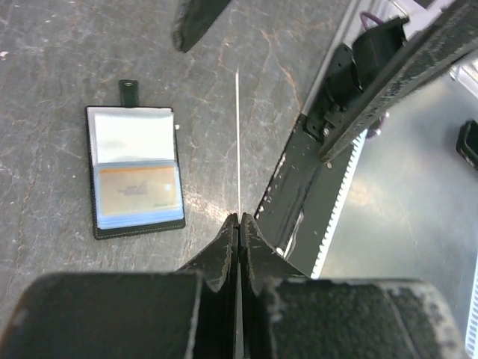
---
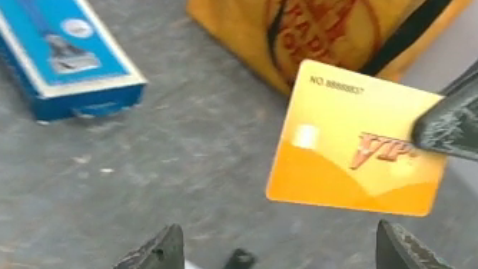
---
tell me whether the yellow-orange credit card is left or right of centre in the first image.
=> left
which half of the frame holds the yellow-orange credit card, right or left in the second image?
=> right
